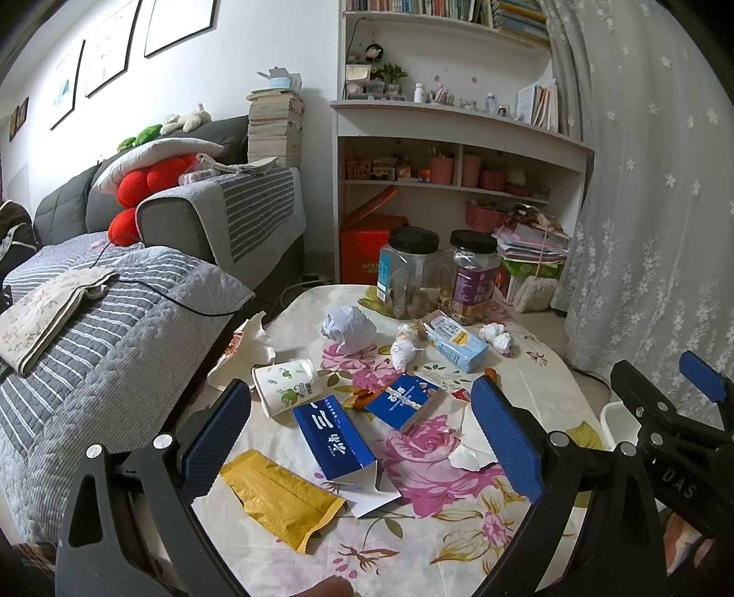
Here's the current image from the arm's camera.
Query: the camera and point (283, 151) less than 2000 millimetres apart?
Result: Yes
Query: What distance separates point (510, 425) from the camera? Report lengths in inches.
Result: 3.1 inches
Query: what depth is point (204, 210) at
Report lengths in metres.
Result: 0.513 metres
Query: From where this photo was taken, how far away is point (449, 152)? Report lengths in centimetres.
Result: 108.5 centimetres
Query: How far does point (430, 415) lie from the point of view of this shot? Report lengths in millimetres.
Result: 354 millimetres
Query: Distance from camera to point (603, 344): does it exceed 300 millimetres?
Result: Yes
